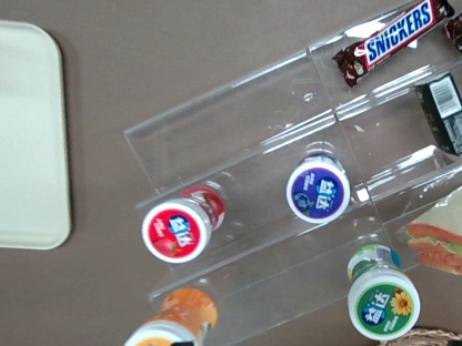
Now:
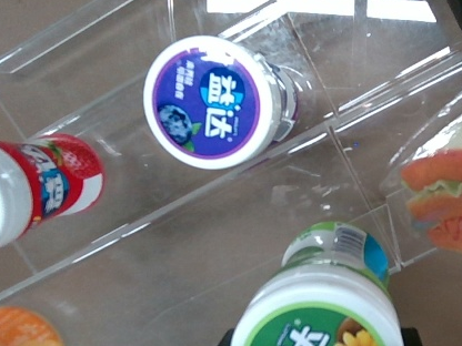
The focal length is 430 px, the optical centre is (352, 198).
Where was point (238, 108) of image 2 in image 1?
[333, 196]
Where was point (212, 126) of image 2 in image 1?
[319, 204]
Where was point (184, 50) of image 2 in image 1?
[310, 168]
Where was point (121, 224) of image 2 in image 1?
hidden
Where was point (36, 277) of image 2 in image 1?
[202, 272]
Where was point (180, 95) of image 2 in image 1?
[305, 189]
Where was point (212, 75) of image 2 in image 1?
[322, 180]
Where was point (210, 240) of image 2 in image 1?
[303, 255]
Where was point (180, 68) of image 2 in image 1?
[307, 176]
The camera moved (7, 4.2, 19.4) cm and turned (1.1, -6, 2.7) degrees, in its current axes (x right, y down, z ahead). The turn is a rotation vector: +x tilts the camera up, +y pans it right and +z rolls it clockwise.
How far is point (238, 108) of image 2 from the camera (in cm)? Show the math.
Match in image 1: (333, 196)
Lens distortion: small
With the camera's turn undone = (333, 196) rotated by (-1.1, 6, -2.7) degrees = (378, 204)
Shift in x = 378 - 238 = 140 px
Pixels from centre = 378 - 352 = 26 px
Depth = (focal length * move right - pixels from centre * move ahead) / shift = (430 * 7 - 26 * 19.4) / 140 = (3010 - 504.4) / 140 = 2505.6 / 140 = 17.9 cm
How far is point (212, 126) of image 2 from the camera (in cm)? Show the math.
Match in image 1: (319, 204)
Lens distortion: small
With the camera's turn undone = (319, 204) rotated by (-1.1, 6, -2.7) degrees = (365, 213)
Shift in x = 365 - 212 = 153 px
Pixels from centre = 365 - 352 = 13 px
Depth = (focal length * move right - pixels from centre * move ahead) / shift = (430 * 7 - 13 * 19.4) / 153 = (3010 - 252.2) / 153 = 2757.8 / 153 = 18.0 cm
